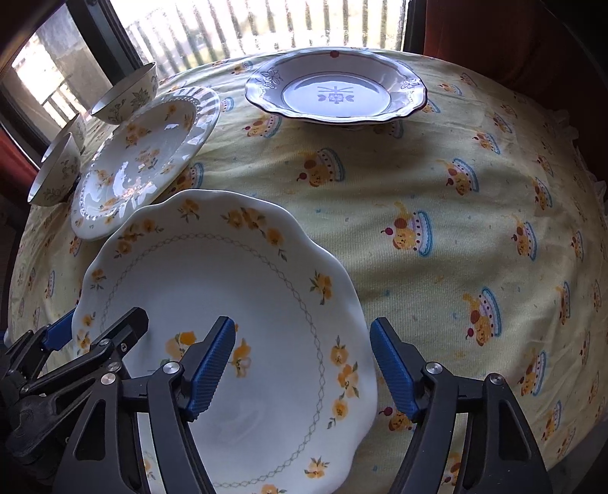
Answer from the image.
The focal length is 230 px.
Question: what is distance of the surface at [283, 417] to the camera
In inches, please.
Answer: 4.3 inches

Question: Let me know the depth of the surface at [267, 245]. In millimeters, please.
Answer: 126 millimeters

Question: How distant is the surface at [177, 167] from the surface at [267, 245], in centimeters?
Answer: 9.7 centimeters

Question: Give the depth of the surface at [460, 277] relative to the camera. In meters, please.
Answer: 0.131 meters

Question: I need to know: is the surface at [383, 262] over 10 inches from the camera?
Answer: No

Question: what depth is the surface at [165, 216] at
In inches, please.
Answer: 5.3 inches

